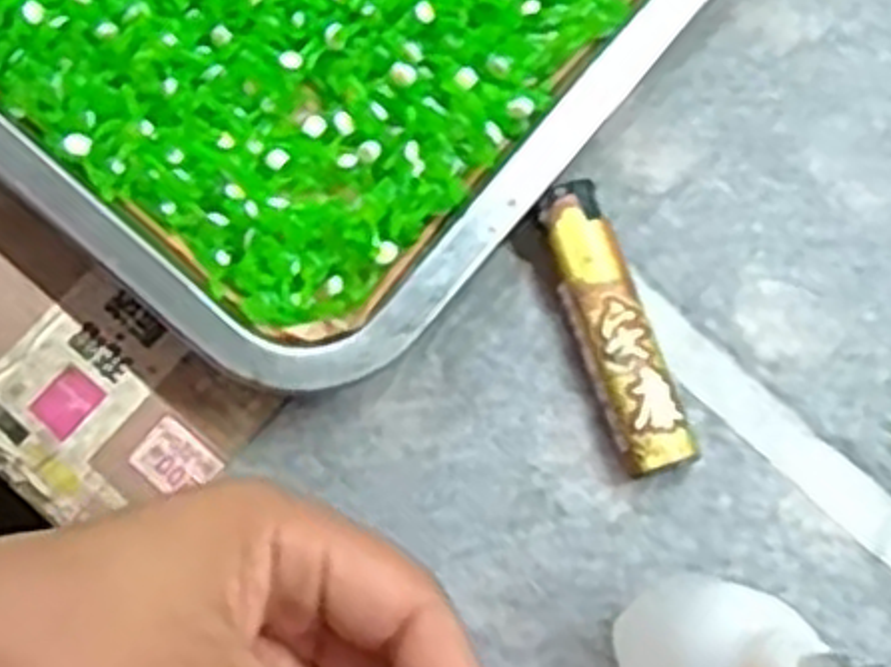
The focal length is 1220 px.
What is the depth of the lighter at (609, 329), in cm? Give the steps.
Endpoints: (555, 187), (666, 472)
True size: about 8.2 cm
Size in pixels = sqrt((666 - 555)^2 + (472 - 187)^2) = 306 px
Depth = focal length * true size / size in pixels = 1220 * 8.2 / 306 = 32.7 cm
